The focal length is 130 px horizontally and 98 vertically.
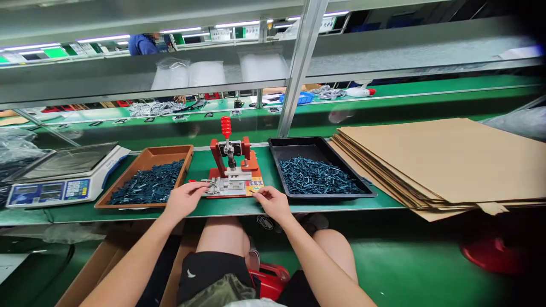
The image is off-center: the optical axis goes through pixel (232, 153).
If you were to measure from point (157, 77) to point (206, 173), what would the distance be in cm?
53.4

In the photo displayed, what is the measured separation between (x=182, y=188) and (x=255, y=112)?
110.0 centimetres

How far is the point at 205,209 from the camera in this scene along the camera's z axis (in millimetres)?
430

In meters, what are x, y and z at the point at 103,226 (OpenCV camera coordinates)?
(-0.713, 0.531, 0.735)

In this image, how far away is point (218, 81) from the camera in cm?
48.9

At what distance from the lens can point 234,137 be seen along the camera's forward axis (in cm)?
121.8

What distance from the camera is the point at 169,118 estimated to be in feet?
3.902

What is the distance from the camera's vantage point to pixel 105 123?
1.178 m

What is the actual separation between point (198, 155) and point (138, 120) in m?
0.913

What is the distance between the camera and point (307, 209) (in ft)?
1.459

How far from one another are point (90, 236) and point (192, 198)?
0.799m

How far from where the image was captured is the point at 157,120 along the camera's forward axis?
1169 mm

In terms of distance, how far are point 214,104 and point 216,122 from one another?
0.424 meters

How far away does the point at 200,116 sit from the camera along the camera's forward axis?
3.689 feet

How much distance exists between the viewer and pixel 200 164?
62.7 centimetres

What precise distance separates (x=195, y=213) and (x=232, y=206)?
11.8cm

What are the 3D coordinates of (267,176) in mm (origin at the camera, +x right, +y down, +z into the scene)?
(144, 124, 555)

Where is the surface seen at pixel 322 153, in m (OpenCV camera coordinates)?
(0.416, -0.002, 0.617)
